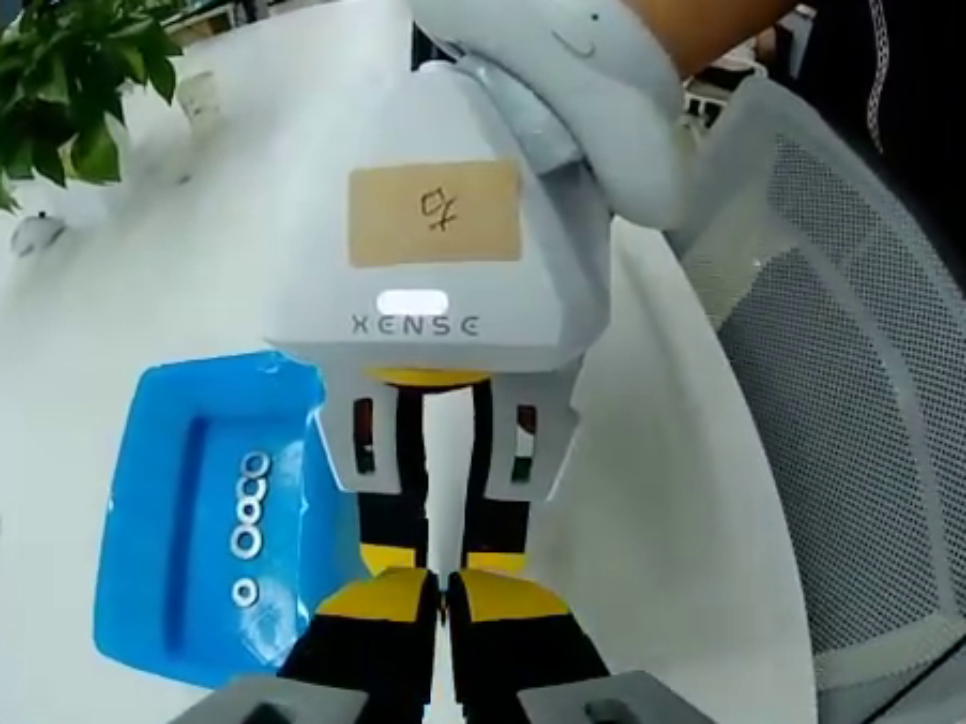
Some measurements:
> Relative to the tan sticker, tell me if the blue container at (170, 620) is right or left in the image.
left
> If the robot picked up the tan sticker, which way would it have to carry it in the image to reach the blue container at (170, 620), down or up?
down
> To reach where the blue container at (170, 620) sits, must the tan sticker move closer to the camera or farther from the camera?
farther
